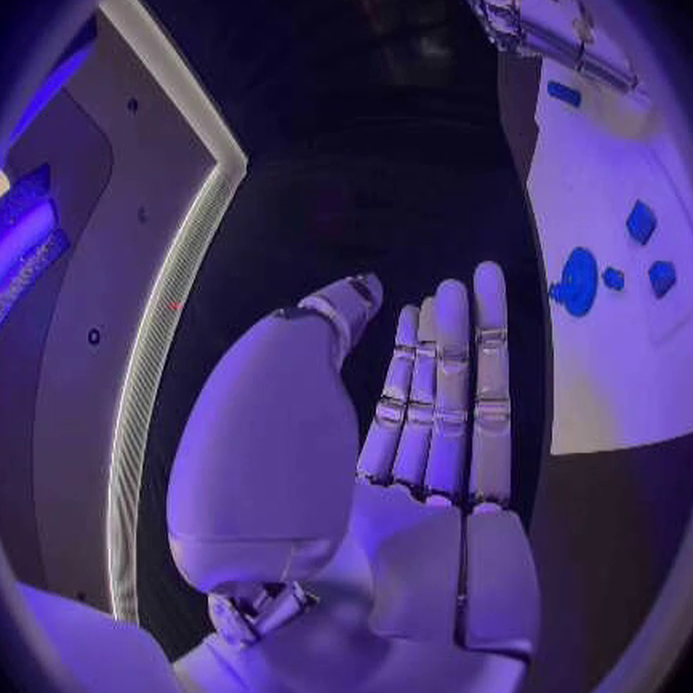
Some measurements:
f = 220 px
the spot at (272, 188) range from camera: 110.9 centimetres.
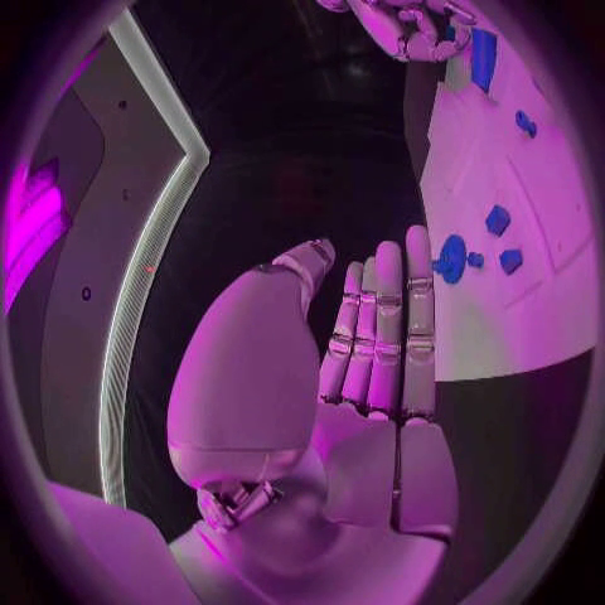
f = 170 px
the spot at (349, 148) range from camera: 75.1 centimetres.
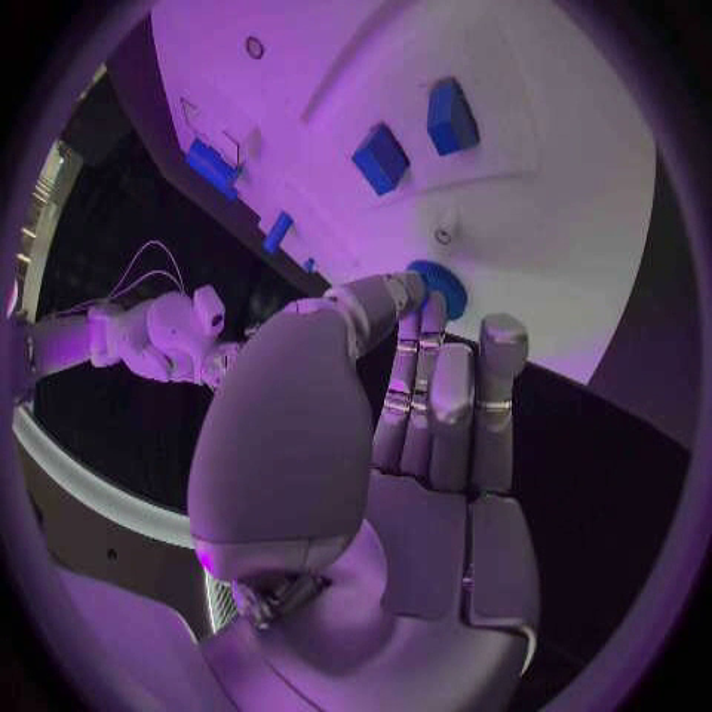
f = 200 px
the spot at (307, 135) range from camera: 9.1 centimetres.
